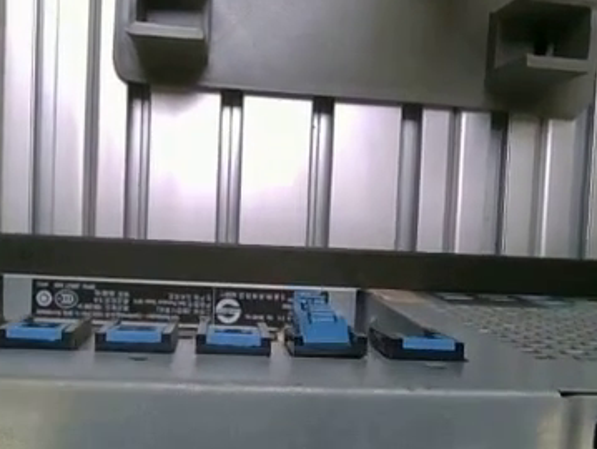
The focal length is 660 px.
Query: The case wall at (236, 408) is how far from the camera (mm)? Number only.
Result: 111
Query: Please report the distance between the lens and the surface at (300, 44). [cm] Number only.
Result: 28
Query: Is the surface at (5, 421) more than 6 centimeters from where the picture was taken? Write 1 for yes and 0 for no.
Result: 1
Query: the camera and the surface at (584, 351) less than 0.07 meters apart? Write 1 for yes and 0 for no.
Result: 0
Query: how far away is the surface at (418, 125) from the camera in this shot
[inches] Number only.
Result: 11
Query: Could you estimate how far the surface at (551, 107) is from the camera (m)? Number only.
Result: 0.29
